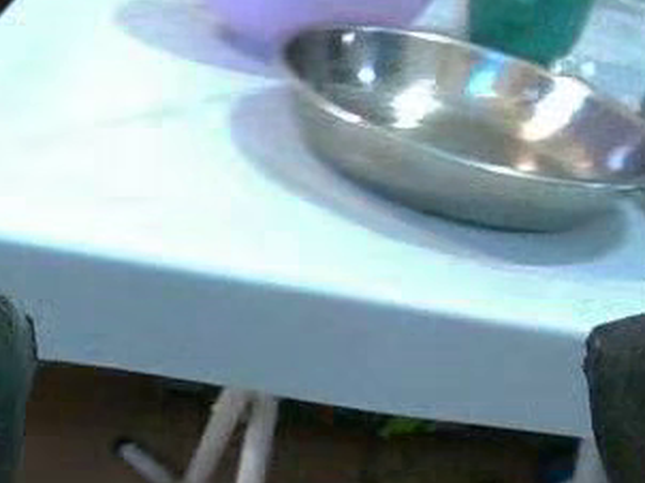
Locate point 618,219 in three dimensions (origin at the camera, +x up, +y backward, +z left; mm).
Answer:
(8, -328, -106)

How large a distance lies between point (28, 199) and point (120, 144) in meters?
0.058

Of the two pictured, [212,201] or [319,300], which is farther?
[212,201]

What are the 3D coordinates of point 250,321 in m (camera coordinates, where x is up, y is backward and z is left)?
(-0.022, -0.234, 0.020)

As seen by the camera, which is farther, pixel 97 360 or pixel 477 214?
pixel 477 214

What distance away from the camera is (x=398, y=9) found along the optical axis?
41.0 centimetres

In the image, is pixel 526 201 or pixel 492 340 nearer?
pixel 492 340

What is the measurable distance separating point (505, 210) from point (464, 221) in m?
0.013

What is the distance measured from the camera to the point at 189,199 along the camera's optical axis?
263 millimetres

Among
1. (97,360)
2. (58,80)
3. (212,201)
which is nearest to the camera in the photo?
(97,360)

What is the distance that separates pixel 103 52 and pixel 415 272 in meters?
0.187

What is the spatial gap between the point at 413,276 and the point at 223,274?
5.7 cm

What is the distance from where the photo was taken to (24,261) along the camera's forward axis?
8.69 inches

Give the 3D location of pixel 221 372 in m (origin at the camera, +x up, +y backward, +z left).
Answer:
(-0.036, -0.237, 0.028)

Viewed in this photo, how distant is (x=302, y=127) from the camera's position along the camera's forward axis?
32.1cm

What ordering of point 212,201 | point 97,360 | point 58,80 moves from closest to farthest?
point 97,360 < point 212,201 < point 58,80

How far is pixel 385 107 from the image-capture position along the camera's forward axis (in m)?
0.362

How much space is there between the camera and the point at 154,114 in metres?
0.320

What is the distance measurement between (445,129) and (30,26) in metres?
0.186

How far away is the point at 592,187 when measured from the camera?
0.289 metres

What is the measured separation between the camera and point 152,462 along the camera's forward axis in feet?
3.396

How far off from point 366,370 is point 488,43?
0.988ft

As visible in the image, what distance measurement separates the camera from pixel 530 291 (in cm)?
26.3
